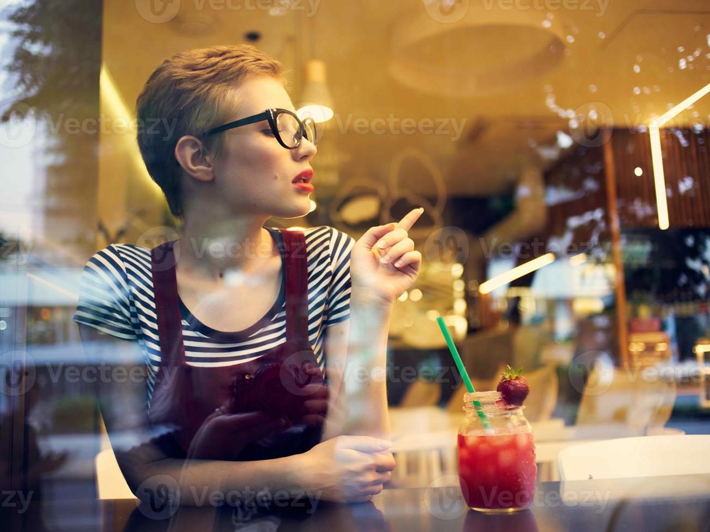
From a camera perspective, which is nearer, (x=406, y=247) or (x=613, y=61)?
(x=406, y=247)

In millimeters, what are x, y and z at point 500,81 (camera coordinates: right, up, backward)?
(791, 1007, -3363)

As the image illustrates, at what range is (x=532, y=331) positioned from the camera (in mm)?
4791

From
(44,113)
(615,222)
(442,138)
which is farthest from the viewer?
(442,138)

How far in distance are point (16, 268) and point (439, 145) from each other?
11.4 feet

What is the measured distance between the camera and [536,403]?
2652 millimetres

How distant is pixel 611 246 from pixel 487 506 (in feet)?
8.74

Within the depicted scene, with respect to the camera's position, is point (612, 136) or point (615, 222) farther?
point (615, 222)

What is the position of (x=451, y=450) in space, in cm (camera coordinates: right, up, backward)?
(35, -67, -223)

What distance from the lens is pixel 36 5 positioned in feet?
4.35

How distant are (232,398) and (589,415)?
2.13 meters

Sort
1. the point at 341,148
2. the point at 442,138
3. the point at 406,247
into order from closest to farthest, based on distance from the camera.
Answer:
the point at 406,247, the point at 341,148, the point at 442,138

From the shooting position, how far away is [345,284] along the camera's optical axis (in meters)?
1.05

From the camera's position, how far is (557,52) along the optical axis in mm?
2573

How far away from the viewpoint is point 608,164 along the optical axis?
9.63ft

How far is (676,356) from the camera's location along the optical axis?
220cm

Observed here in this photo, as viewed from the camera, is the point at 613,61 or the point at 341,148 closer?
the point at 613,61

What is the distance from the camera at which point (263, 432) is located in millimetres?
1032

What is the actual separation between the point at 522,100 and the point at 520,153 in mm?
1025

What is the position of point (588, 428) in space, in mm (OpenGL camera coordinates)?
(937, -655, -2488)

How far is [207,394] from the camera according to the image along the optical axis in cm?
102

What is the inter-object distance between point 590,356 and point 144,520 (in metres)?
3.39

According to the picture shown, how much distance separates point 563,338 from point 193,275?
12.2 ft
